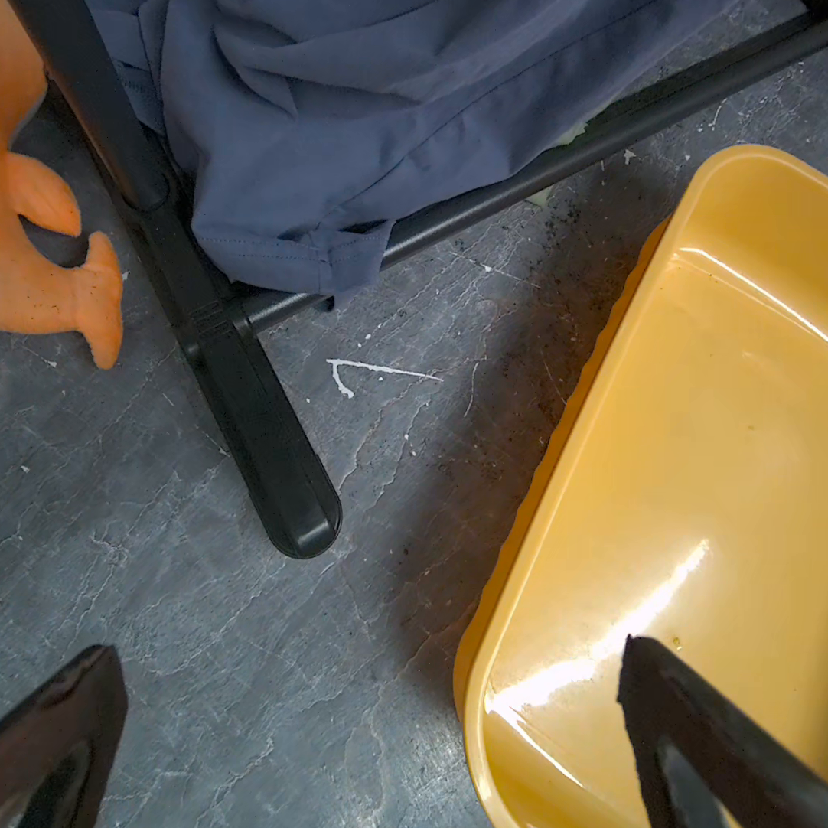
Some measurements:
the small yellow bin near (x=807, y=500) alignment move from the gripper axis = 26.8 cm right / 11.2 cm down
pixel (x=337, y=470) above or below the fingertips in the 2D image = above
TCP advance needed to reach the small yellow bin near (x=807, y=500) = 18.9 cm
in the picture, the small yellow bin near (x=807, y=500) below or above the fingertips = above
